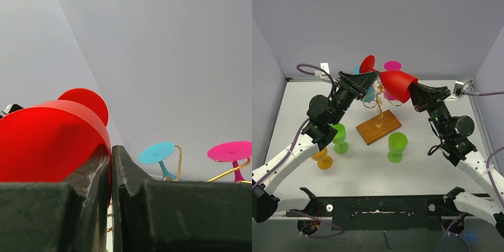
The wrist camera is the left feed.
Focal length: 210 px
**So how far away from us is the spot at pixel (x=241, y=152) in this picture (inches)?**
Roughly 12.8 in.

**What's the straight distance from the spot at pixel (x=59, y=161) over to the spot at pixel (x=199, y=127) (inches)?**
Roughly 24.3 in.

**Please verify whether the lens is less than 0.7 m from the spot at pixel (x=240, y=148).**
yes

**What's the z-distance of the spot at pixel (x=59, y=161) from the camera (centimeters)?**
About 15.0 cm.

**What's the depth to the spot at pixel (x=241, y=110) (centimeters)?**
Somewhere near 57.4 cm.

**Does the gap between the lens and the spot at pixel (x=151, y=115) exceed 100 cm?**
no

